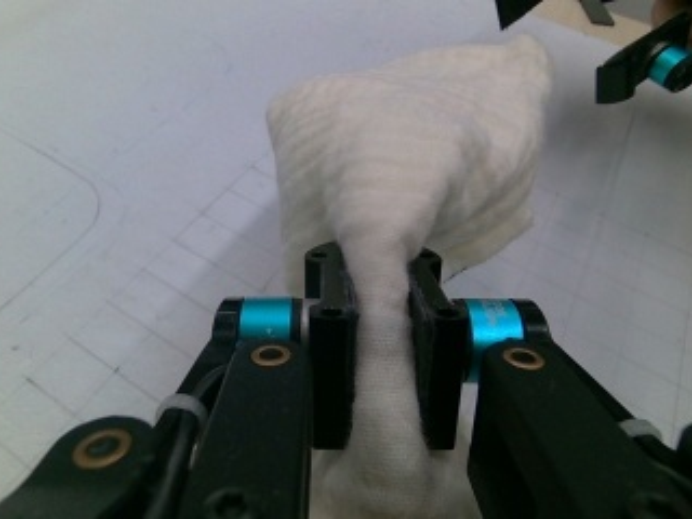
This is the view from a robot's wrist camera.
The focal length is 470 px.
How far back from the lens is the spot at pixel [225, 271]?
~8.0 inches
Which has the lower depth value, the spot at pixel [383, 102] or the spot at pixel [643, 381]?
The spot at pixel [383, 102]
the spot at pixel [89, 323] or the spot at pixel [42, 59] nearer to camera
The spot at pixel [89, 323]
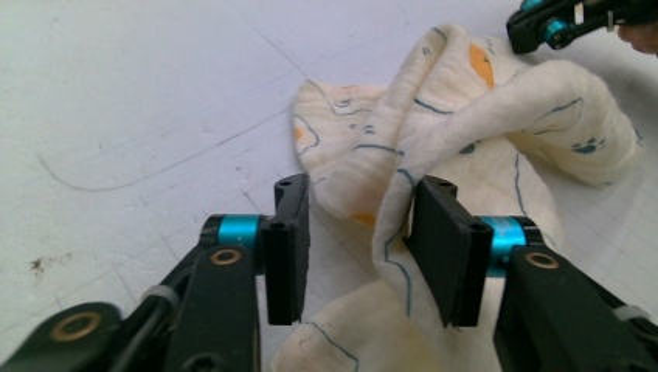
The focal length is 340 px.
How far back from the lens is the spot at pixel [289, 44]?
~9.1 inches
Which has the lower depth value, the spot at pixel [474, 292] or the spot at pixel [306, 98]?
The spot at pixel [474, 292]
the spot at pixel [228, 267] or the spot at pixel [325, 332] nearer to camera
The spot at pixel [228, 267]
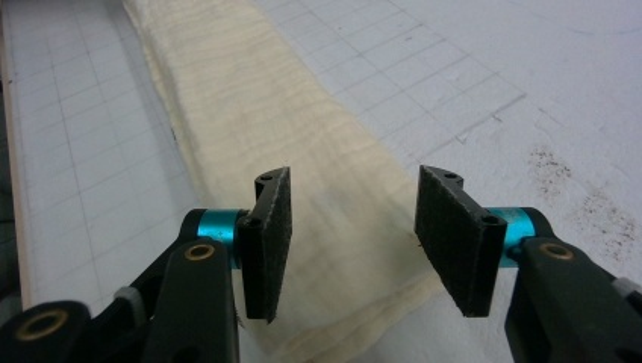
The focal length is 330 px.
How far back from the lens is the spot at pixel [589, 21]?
~7.6 inches
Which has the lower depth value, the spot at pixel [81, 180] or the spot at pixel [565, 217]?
The spot at pixel [565, 217]
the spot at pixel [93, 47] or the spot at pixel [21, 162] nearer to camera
The spot at pixel [21, 162]
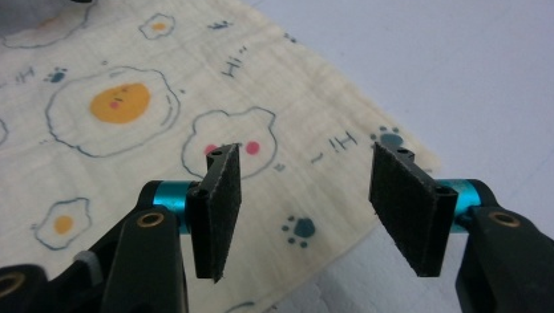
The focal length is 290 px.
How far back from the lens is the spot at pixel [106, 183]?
~6.2 inches
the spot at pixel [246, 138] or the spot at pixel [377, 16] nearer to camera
The spot at pixel [246, 138]
